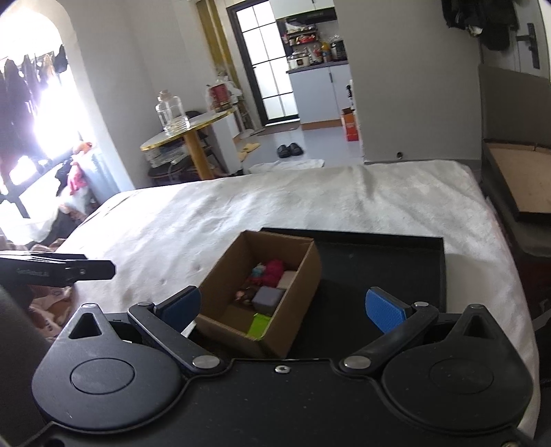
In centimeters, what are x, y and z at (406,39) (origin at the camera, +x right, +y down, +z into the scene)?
(73.3, -110.9, 109.7)

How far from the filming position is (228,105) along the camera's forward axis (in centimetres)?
120.7

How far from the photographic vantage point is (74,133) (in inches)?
87.38

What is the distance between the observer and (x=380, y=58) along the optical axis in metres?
1.24

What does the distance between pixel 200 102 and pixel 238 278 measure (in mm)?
1763

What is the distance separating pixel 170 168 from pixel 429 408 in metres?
1.83

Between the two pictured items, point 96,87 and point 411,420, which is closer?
point 411,420

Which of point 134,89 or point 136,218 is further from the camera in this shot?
point 134,89

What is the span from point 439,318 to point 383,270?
39.8 cm

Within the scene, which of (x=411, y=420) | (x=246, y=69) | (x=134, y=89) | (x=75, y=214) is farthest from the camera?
(x=246, y=69)

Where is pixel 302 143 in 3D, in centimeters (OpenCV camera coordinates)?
(19.7, -84.1, 252.7)

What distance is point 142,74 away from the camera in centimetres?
160.5

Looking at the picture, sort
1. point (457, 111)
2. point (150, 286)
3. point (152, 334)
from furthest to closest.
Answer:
point (457, 111)
point (150, 286)
point (152, 334)

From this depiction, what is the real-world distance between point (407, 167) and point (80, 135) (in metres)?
3.35

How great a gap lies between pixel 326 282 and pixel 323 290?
0.78 inches

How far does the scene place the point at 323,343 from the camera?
0.37m

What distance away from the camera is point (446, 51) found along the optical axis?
1.03m

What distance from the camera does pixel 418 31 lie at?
1030 mm

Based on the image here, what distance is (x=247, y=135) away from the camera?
10.657ft

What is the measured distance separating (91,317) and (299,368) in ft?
0.24

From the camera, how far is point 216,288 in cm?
43.5

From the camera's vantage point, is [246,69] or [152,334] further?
[246,69]

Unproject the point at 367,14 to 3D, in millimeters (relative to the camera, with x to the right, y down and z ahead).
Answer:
(504, -1254, 1074)
